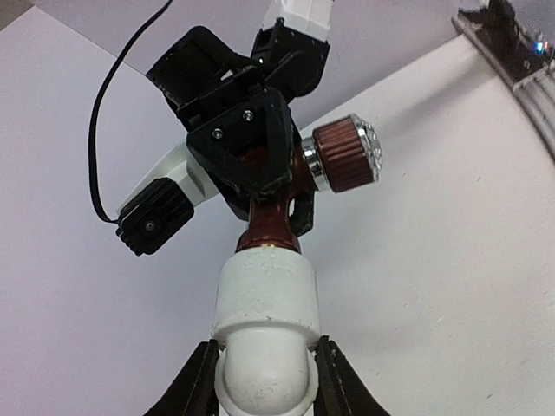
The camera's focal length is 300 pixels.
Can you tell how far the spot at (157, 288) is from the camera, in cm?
Looks like 61.8 centimetres.
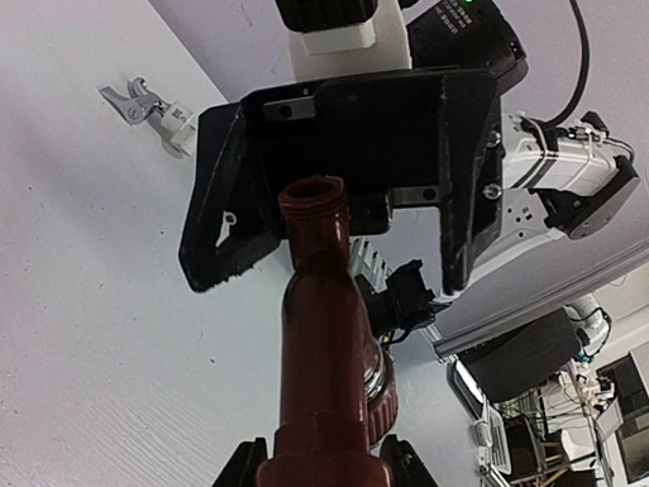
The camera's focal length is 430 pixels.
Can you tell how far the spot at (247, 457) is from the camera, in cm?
Looks like 8.2 centimetres.
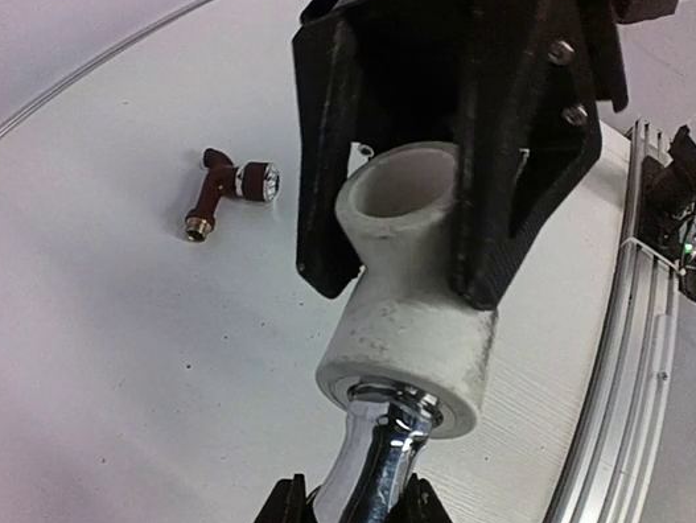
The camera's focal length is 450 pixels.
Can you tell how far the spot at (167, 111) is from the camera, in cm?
Looks like 47.9 centimetres.
